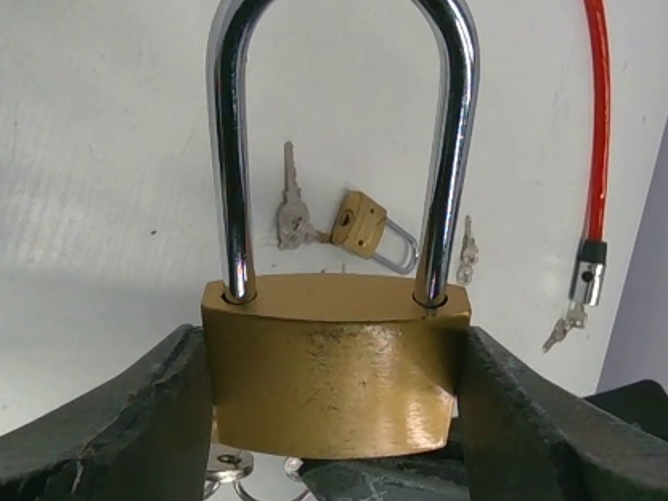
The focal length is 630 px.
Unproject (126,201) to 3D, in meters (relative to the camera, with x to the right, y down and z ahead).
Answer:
(-0.080, -0.019, 0.242)

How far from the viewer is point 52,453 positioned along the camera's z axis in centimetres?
7.4

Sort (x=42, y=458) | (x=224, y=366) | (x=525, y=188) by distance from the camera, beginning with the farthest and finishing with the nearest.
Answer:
(x=525, y=188), (x=224, y=366), (x=42, y=458)

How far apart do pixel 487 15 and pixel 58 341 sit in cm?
32.4

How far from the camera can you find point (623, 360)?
0.733 meters

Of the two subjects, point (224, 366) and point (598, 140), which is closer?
point (224, 366)

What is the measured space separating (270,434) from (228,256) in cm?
4.0

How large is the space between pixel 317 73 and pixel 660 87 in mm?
541

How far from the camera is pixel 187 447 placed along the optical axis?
11.0 cm

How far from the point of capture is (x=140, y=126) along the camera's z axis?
0.241m

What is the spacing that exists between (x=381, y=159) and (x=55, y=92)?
18.3 centimetres

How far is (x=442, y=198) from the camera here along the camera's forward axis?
118mm

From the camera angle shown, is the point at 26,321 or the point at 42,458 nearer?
the point at 42,458

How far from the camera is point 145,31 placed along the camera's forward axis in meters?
0.236

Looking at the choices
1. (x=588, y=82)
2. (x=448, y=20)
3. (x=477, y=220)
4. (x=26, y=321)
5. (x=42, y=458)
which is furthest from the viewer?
(x=588, y=82)

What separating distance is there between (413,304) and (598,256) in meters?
0.505

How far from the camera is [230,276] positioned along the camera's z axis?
12.7 cm

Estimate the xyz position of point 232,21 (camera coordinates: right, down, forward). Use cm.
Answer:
(-1.6, -3.6, 9.9)

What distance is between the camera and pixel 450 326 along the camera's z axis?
130 mm

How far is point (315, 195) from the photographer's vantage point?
319 mm

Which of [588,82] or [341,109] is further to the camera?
[588,82]

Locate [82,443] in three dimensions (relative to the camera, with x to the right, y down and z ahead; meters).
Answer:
(-0.032, 0.024, 0.079)

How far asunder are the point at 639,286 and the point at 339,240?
0.548m
